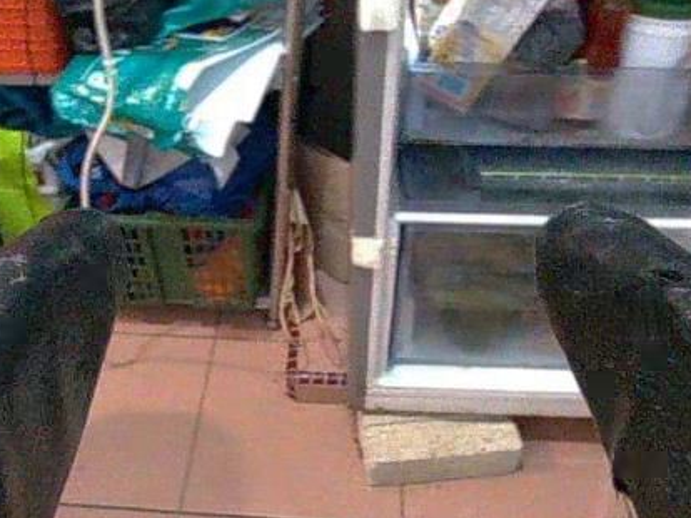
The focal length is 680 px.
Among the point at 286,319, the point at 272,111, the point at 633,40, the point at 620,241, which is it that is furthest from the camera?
the point at 286,319

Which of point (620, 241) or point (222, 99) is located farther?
point (222, 99)

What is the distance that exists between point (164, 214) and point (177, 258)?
0.076 m

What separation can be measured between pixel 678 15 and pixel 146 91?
0.564m

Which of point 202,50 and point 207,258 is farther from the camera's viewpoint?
point 207,258

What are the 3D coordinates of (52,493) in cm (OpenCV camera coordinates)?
(-3.3, 2.6, 7.6)

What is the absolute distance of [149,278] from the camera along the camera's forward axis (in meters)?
1.003

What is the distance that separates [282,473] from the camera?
917 millimetres

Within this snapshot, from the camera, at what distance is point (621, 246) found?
0.088 metres

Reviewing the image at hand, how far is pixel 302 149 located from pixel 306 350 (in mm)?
293

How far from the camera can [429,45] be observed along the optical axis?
2.407ft

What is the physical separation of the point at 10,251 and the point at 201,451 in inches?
35.93

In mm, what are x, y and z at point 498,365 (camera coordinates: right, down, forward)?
(193, 134, 899)

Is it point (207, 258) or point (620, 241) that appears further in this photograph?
point (207, 258)

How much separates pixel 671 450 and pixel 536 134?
0.753 m

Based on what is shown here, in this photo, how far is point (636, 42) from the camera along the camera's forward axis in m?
0.718

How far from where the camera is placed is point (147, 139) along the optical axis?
29.82 inches

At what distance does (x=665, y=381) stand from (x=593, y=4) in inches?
28.21

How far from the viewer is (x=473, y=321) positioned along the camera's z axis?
2.803ft

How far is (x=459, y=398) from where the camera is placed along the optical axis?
89.4 cm

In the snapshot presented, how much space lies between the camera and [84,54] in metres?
0.780

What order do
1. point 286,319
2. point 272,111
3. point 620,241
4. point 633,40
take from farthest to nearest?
point 286,319, point 272,111, point 633,40, point 620,241

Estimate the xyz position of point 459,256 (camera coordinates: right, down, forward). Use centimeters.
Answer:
(12.4, -0.4, 76.4)
